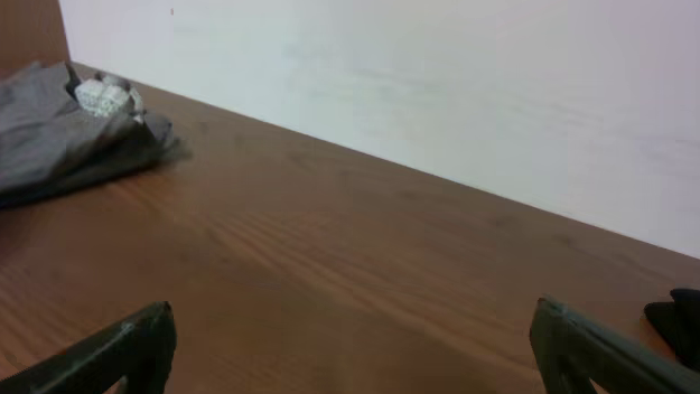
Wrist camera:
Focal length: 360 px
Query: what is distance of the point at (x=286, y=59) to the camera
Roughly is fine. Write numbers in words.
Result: sixty-six centimetres
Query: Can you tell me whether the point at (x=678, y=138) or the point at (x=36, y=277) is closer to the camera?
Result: the point at (x=36, y=277)
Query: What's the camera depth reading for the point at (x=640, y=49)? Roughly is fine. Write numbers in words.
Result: forty-five centimetres
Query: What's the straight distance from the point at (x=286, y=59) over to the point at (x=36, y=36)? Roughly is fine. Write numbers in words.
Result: sixty-four centimetres
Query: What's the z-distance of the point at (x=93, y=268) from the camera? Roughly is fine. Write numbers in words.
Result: thirty-two centimetres
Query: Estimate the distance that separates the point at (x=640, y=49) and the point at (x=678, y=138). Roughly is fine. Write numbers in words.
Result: thirteen centimetres
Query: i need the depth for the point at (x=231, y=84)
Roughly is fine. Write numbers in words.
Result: seventy-three centimetres
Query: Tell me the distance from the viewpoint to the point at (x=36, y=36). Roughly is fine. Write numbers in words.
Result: eighty-three centimetres
